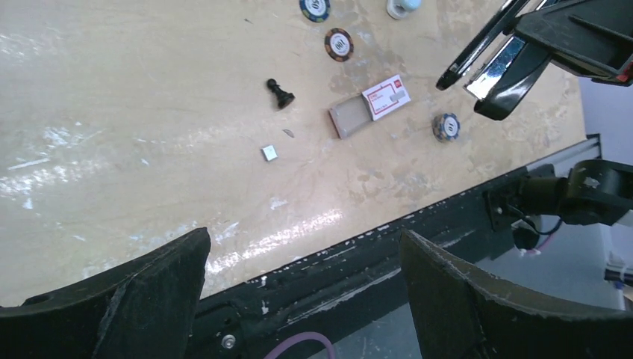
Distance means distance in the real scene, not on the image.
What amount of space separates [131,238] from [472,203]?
0.460 meters

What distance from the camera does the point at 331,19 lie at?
384 millimetres

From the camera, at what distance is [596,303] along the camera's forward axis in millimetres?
683

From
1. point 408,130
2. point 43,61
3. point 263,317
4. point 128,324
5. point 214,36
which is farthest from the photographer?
point 408,130

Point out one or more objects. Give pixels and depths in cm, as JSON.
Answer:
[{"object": "stapler", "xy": [496, 56], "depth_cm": 25.9}, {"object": "staples", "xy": [384, 98], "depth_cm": 40.7}]

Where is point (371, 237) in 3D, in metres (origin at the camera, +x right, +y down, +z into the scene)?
(0.063, 0.070, 0.408)

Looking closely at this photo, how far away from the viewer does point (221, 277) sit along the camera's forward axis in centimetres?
32.5

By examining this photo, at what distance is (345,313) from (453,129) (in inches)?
11.51

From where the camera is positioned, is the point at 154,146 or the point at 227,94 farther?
the point at 227,94

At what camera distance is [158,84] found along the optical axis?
297 millimetres

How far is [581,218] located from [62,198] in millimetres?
609

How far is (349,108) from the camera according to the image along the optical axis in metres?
0.389

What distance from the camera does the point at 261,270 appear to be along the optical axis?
34.5 cm

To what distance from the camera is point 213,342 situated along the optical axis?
12.40 inches

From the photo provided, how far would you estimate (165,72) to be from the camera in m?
0.300

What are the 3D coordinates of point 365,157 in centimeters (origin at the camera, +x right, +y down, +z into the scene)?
(5.6, -3.1, 40.7)

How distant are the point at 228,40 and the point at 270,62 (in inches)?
1.89

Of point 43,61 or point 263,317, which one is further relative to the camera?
point 263,317
